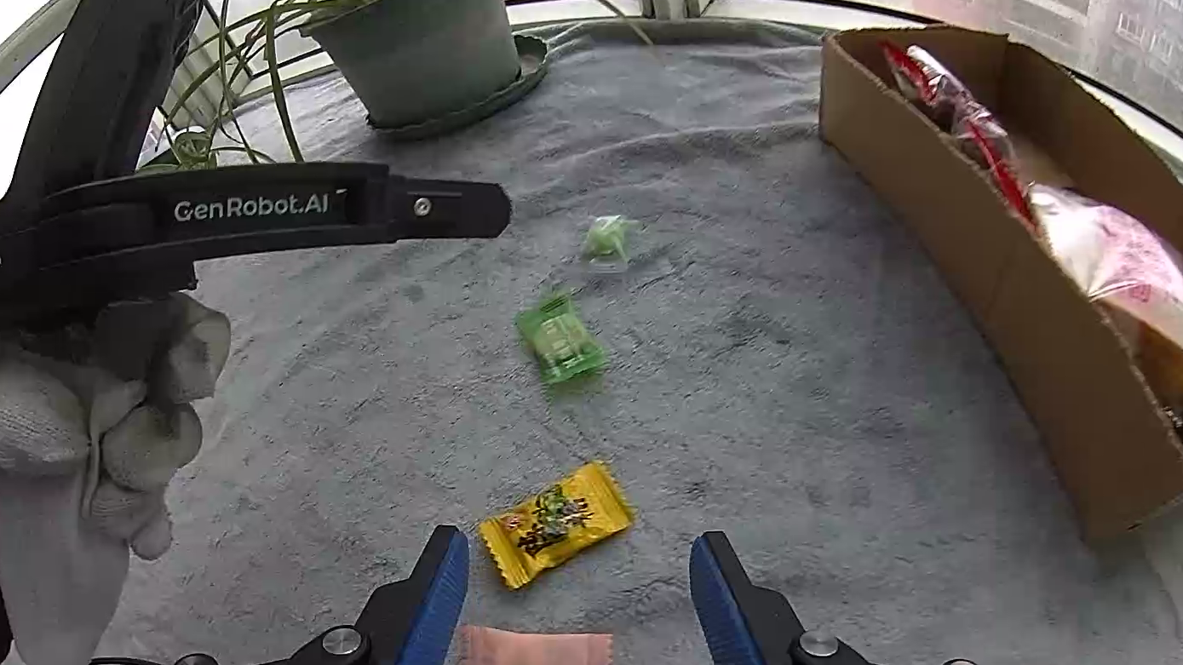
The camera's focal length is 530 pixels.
Question: open gripper how much for the yellow sachet (cm)?
Answer: around 2.3 centimetres

Question: How much distance separates the camera from the plant pot (cm)?
Answer: around 26.8 centimetres

Question: Looking at this picture, how long is the yellow sachet (cm)?
Answer: around 4.7 centimetres

